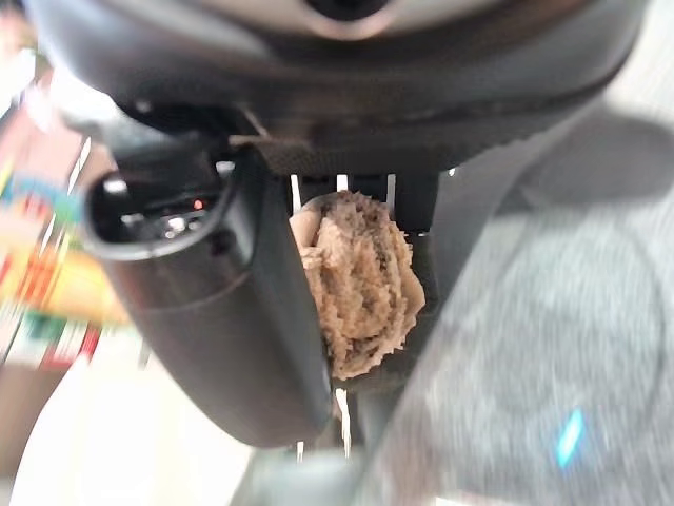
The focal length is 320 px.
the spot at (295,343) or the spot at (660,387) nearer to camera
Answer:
the spot at (295,343)
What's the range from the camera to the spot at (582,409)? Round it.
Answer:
around 4 inches
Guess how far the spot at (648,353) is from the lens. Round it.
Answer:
around 4 inches
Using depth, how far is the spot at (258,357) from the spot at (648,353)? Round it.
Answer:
around 5 inches
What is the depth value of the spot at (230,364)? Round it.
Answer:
around 3 inches
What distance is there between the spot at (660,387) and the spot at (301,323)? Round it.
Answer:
around 5 inches
